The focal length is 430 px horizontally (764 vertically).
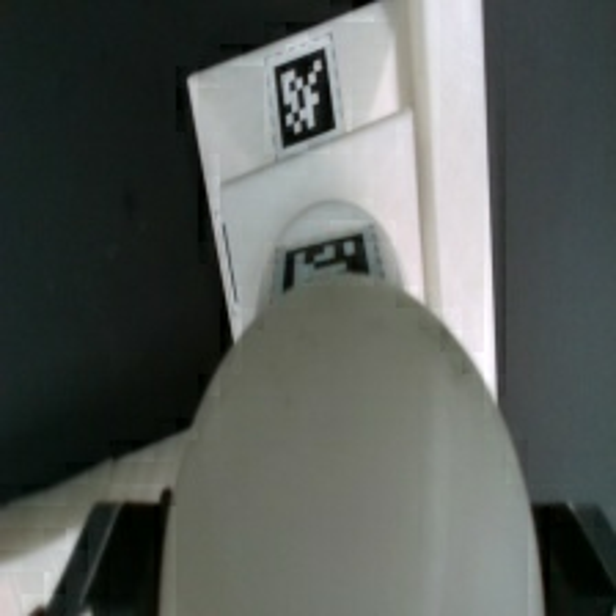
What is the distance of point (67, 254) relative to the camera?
18.6cm

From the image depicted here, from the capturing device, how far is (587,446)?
0.22 meters

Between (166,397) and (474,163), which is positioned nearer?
(474,163)

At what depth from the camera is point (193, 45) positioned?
0.573ft

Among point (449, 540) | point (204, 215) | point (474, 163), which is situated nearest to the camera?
point (449, 540)

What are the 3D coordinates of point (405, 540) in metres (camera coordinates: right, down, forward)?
(0.014, 0.020, 0.065)

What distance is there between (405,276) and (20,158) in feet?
0.52

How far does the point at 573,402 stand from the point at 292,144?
0.524 feet

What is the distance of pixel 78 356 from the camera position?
194mm

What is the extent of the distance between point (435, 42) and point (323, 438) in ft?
0.38

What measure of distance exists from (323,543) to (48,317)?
0.566 ft

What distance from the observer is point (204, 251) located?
0.19m

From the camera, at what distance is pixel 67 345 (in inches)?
7.61

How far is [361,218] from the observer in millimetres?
126

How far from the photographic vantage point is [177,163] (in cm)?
18.3

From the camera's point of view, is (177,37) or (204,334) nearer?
(177,37)

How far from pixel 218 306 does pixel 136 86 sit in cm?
6.1

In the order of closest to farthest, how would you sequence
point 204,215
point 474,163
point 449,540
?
point 449,540, point 474,163, point 204,215

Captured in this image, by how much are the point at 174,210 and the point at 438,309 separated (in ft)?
0.37

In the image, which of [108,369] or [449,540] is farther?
[108,369]

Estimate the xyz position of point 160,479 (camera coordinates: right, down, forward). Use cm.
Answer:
(-6.4, 4.2, 18.5)

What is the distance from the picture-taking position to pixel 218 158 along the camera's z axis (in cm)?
17.4

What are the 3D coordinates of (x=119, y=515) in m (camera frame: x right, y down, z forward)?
(-0.037, 0.023, 0.085)
